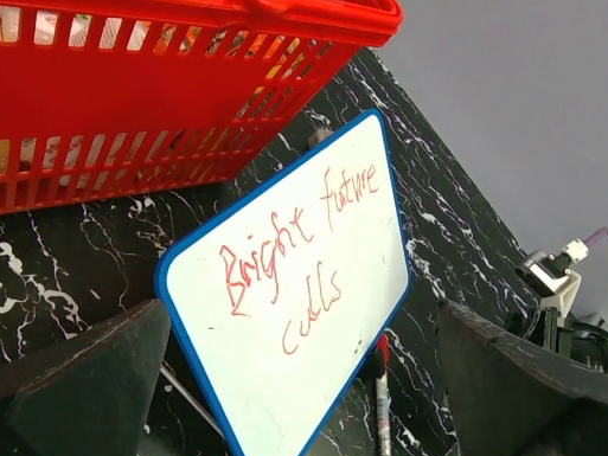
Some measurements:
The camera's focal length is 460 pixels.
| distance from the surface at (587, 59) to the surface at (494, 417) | 30.3 inches |
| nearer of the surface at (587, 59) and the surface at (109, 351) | The surface at (109, 351) |
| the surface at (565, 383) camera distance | 3.3 inches |
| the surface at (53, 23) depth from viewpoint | 9.0 inches |
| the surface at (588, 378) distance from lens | 3.5 inches |
